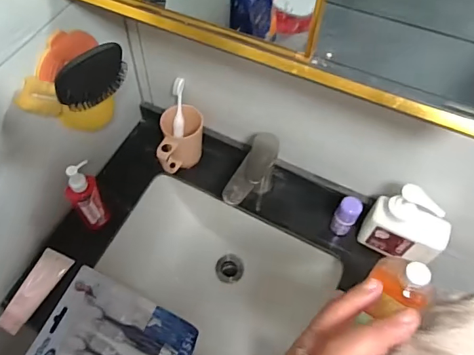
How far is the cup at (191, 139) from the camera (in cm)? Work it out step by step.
Edge pixels: (183, 103), (179, 170)
Actual span ≈ 13.0 cm
Span in the image = √((183 - 179)² + (170 - 103)²) = 67 px
Focal length ≈ 440 px
Depth = focal length × actual span / span in the image = 440 × 13.0 / 67 = 85.4 cm
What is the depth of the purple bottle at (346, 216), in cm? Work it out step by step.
Edge pixels: (357, 197), (334, 235)
Actual span ≈ 7.5 cm
Span in the image = √((357 - 334)² + (235 - 197)²) = 44 px
Depth = focal length × actual span / span in the image = 440 × 7.5 / 44 = 75.0 cm
